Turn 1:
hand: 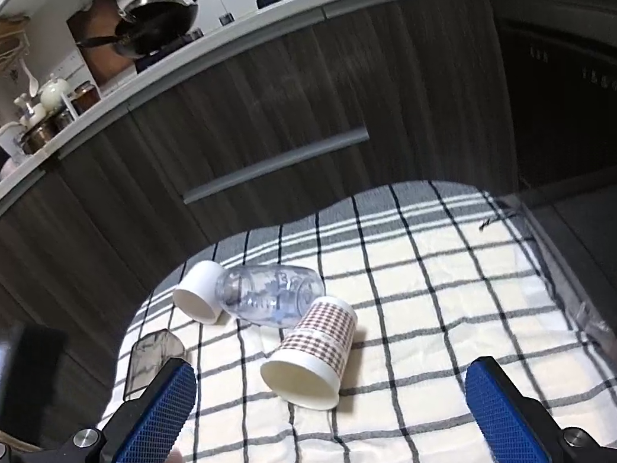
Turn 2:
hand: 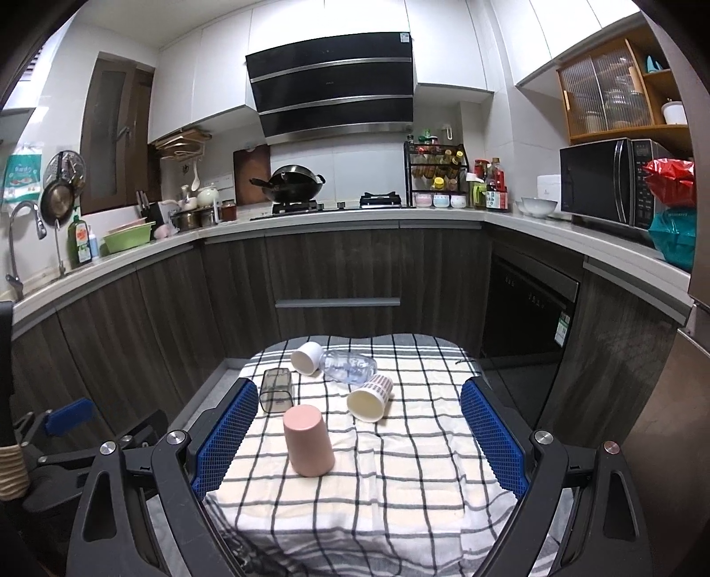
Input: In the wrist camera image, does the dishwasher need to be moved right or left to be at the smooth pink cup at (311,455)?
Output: left
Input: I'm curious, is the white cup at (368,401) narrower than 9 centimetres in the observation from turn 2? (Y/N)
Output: Y
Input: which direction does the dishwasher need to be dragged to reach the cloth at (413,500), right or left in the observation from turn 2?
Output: left
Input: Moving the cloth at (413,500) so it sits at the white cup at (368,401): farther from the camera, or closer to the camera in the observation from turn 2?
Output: farther
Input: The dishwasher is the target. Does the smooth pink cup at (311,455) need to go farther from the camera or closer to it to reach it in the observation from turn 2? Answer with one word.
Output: farther
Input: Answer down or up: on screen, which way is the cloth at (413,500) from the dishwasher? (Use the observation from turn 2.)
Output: down
